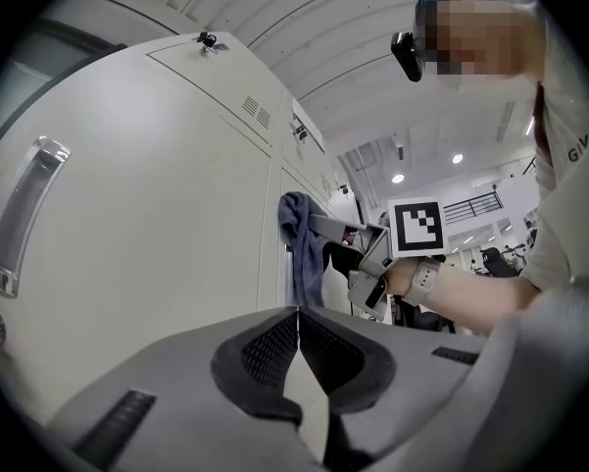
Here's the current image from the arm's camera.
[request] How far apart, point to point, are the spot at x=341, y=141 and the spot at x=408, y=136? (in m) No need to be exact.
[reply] 3.93 metres
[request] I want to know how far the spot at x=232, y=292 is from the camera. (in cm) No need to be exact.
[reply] 13 centimetres
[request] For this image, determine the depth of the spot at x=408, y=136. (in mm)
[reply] 3236 millimetres
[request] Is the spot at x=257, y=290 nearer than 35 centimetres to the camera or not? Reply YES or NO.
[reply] YES
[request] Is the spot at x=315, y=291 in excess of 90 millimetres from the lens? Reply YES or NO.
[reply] YES
